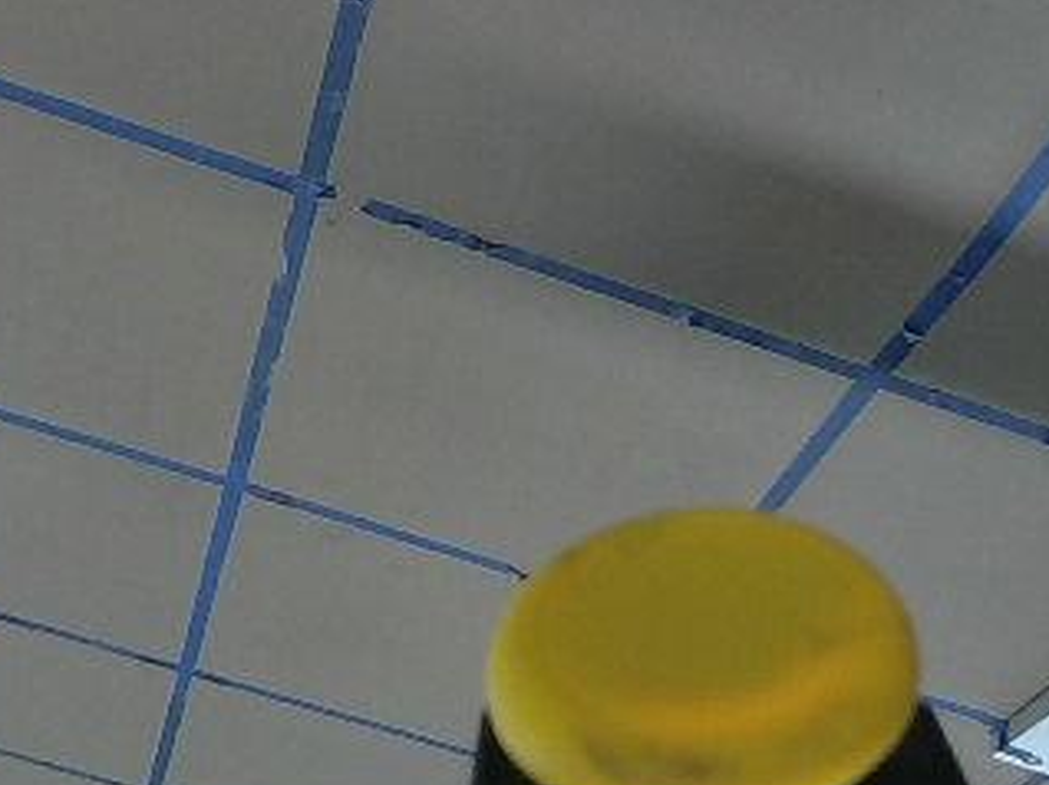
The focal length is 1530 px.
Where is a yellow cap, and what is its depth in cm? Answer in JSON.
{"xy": [700, 674], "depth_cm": 14.4}
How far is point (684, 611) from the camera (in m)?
0.151
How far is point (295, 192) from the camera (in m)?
0.596
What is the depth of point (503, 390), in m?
0.673
